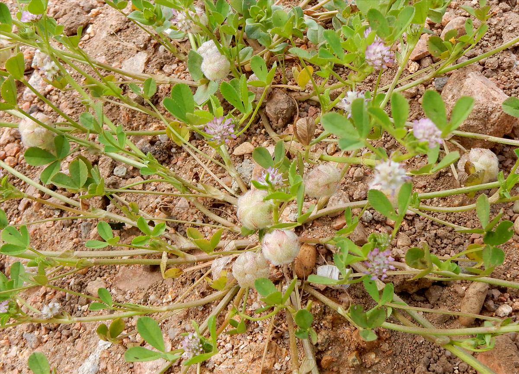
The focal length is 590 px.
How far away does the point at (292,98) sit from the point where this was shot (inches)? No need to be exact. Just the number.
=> 10
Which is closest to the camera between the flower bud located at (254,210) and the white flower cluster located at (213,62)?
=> flower bud
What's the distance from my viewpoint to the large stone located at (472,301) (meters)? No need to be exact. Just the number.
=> 0.20
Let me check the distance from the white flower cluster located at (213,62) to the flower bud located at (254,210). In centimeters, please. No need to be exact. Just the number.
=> 7
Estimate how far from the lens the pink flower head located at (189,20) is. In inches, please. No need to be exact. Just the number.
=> 8
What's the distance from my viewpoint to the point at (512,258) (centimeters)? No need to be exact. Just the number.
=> 20
